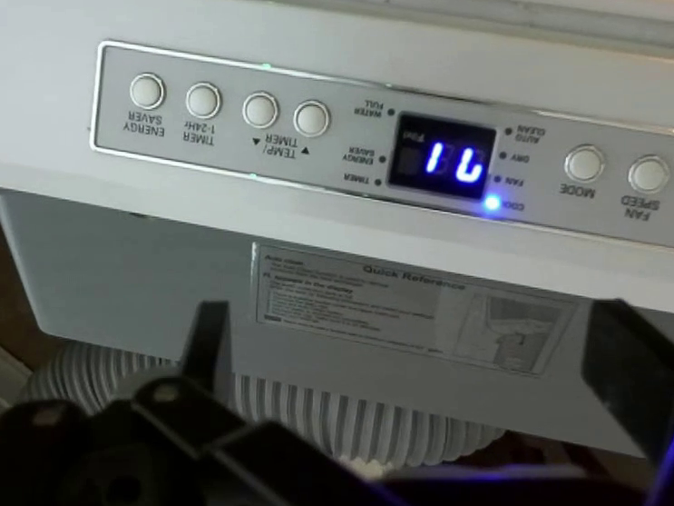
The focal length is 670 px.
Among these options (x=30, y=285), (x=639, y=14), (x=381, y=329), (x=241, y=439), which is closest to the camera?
(x=241, y=439)

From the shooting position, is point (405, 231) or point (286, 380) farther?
point (286, 380)

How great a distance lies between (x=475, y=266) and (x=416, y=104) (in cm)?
7.5

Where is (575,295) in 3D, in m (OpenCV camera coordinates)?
(0.110, 0.020, 0.318)

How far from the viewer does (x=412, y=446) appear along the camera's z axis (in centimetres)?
57.4

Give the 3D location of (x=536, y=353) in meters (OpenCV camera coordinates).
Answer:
(0.101, 0.051, 0.348)

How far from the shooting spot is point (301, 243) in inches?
11.76

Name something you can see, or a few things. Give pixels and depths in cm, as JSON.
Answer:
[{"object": "display", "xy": [442, 157], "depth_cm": 28.5}]

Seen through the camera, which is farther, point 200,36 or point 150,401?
point 200,36

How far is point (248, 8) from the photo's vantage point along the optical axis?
27.7 centimetres

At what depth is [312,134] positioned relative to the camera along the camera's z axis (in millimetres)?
285

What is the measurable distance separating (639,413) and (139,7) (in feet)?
0.81

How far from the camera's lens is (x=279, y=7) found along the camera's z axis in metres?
0.28

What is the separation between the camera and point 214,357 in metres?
0.13

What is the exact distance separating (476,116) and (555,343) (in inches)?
5.07

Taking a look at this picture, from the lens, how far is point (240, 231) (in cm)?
30.0

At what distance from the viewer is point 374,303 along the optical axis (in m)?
0.34
